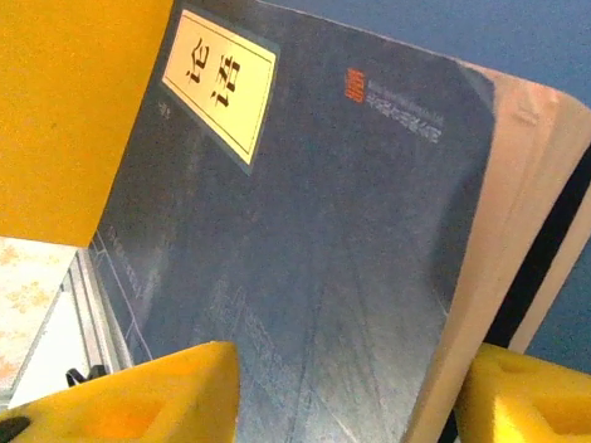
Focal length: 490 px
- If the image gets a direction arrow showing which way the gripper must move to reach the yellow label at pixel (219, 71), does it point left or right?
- left
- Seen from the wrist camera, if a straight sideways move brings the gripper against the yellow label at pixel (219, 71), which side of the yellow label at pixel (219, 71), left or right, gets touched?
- right
